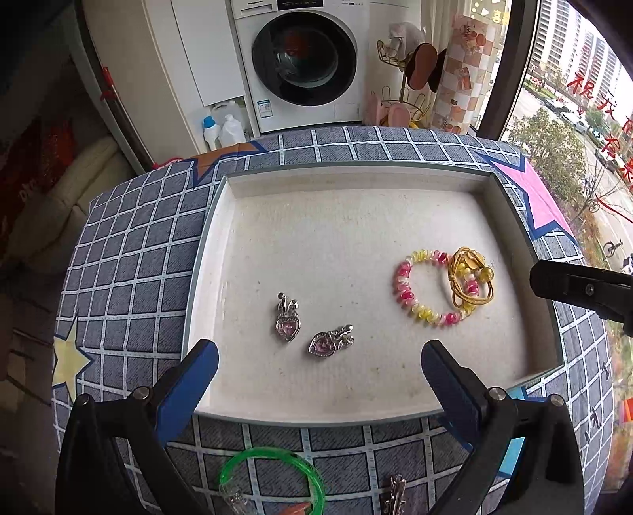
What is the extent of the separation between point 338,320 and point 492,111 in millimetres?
1156

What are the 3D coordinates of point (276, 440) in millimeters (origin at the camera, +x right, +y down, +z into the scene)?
(-30, 119, 140)

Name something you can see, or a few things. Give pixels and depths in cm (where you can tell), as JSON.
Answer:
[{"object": "tray", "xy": [510, 222], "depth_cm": 18.5}, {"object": "green bangle", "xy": [273, 475]}, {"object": "gold hair tie", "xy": [469, 277]}, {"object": "silver clip", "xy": [396, 489]}, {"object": "pink-and-yellow bead bracelet", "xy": [412, 301]}, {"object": "checked cloth", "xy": [131, 285], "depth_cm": 20.4}]

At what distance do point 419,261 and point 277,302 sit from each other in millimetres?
120

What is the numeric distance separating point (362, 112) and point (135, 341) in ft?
4.601

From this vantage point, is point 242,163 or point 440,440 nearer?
point 440,440

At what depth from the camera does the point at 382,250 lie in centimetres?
20.0

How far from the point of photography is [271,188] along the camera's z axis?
0.231 m

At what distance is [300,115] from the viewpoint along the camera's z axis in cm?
110.4

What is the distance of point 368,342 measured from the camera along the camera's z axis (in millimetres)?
166

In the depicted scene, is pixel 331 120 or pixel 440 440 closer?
pixel 440 440

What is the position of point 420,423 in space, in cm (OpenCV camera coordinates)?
(7.2, 10.9, 13.9)

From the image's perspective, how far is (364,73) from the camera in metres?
0.913

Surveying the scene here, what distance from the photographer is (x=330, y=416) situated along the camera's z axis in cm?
14.5

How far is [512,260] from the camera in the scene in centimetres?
18.6

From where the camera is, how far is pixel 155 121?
2.233 ft

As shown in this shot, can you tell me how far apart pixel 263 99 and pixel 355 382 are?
1.301 meters

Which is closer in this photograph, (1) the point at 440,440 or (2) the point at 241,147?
(1) the point at 440,440
